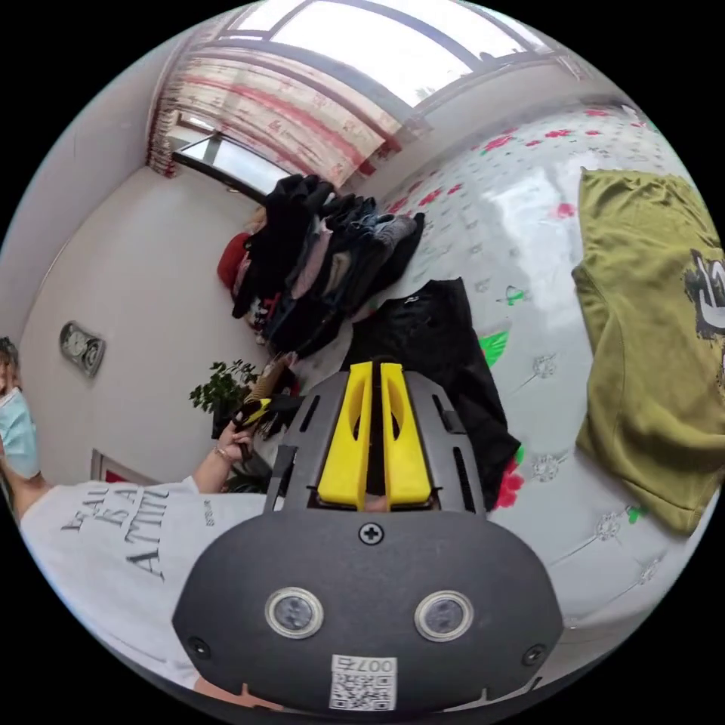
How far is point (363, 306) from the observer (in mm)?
841

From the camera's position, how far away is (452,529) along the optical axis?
0.04 meters

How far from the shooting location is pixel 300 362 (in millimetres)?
1127

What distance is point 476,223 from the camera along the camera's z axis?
51.2 cm

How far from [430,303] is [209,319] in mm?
1731

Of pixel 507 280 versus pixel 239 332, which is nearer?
pixel 507 280

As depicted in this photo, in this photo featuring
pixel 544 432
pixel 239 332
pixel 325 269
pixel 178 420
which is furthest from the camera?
pixel 239 332

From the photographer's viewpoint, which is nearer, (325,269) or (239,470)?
(325,269)

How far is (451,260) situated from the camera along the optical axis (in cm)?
53.7

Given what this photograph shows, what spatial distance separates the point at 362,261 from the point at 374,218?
0.551 feet

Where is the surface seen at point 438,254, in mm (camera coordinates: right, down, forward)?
(242, -361, 597)

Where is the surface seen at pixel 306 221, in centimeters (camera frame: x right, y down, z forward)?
(-16.7, -42.9, 52.4)

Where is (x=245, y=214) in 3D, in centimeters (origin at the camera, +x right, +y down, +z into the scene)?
(-120.5, -158.0, 164.2)

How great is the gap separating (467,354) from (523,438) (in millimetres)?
182

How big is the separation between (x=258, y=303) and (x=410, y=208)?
0.99 m

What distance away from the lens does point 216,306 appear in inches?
58.86

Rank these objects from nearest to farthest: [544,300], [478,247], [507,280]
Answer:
[544,300]
[507,280]
[478,247]

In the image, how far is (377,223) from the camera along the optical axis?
641 mm

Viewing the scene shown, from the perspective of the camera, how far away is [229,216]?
5.048 ft

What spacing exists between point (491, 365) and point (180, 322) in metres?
1.97

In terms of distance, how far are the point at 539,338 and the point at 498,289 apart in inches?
6.14

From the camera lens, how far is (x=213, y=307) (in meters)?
1.48
